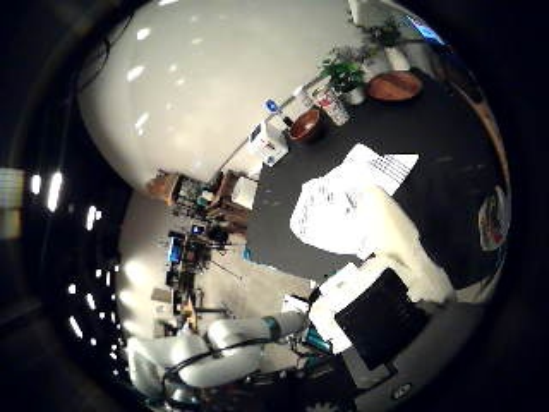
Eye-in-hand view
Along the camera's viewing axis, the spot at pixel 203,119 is 89.8 centimetres out.
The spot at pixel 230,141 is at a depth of 114.1 centimetres.
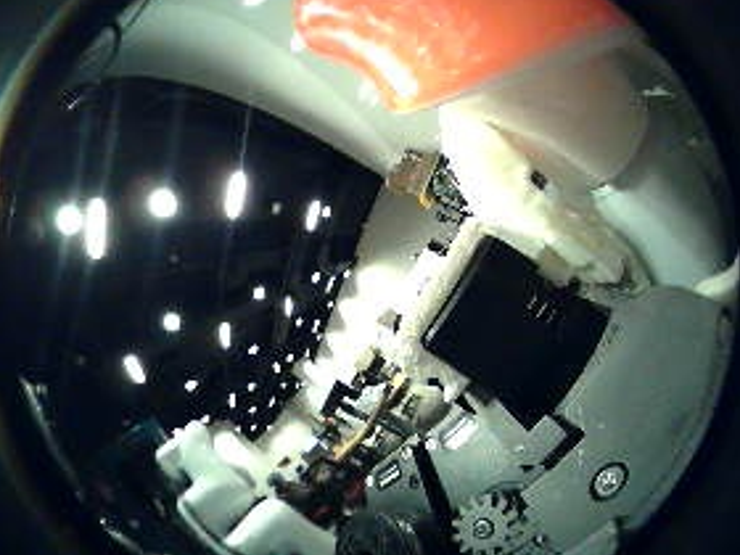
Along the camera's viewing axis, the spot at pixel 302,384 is 748.0 centimetres out.
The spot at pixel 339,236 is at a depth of 601.4 centimetres.
